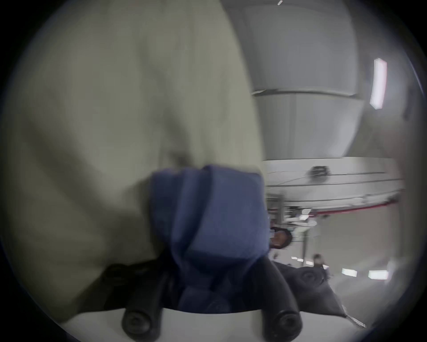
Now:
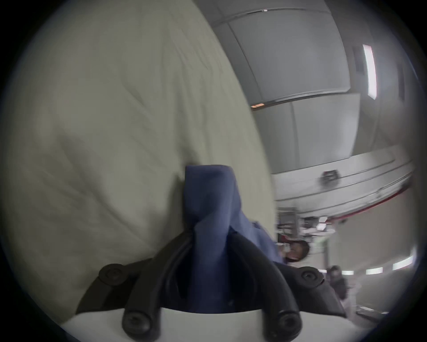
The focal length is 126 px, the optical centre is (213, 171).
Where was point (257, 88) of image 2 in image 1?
[260, 72]
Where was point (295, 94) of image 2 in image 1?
[298, 85]
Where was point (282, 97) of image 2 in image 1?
[285, 88]
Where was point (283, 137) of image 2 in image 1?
[279, 124]
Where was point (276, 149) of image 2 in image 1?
[270, 136]
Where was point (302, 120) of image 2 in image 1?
[301, 111]
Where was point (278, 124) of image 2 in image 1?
[275, 111]
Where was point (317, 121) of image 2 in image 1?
[316, 116]
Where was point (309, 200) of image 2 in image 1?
[296, 191]
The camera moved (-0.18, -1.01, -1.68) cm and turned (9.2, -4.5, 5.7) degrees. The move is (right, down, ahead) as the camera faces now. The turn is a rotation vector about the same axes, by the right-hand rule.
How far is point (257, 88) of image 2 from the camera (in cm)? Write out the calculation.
Match in image 1: (260, 72)
Lens distortion: too large to triangulate
Depth by eye ≈ 111.0 cm
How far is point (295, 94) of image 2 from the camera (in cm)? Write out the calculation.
Match in image 1: (298, 85)
Lens distortion: too large to triangulate
Depth by eye ≈ 102.3 cm
